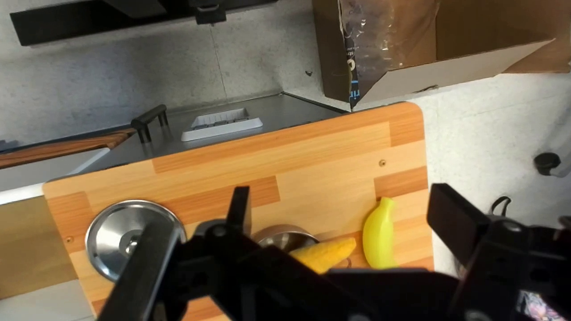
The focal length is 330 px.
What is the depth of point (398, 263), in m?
0.40
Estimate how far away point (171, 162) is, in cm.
32.7
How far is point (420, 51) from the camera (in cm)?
85.8
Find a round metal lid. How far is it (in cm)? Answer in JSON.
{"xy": [116, 228], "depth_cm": 33.0}
